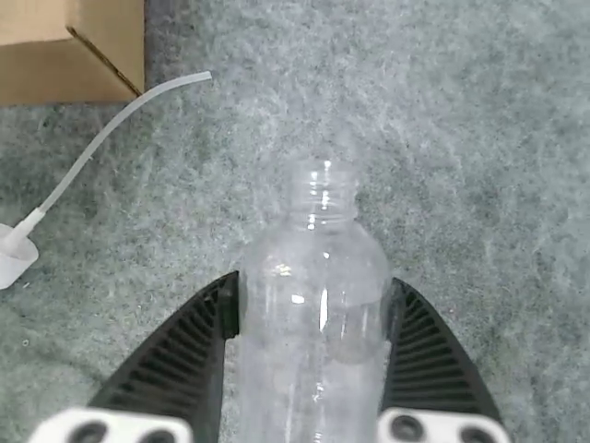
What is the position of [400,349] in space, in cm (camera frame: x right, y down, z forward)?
(2.4, 3.1, 10.2)

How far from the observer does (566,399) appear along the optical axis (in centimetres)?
16.6

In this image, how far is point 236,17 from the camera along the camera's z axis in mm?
181

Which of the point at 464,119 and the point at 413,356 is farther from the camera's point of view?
the point at 464,119

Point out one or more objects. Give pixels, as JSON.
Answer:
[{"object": "clear bottle", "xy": [319, 268]}]

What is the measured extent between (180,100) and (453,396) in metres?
0.152

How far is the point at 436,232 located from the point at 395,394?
0.320 feet

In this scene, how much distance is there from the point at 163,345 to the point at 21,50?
105 mm

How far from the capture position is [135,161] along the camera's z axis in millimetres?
176

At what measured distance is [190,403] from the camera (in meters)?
0.085

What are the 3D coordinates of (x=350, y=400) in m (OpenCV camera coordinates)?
(0.015, 0.057, 0.133)

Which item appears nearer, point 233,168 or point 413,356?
point 413,356

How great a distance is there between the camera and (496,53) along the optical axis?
0.584 ft

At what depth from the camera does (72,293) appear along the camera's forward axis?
174mm

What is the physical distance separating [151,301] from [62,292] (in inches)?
1.47

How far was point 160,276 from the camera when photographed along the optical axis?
17.4 cm

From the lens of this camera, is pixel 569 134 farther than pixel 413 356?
Yes

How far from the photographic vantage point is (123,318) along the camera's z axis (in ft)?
0.567
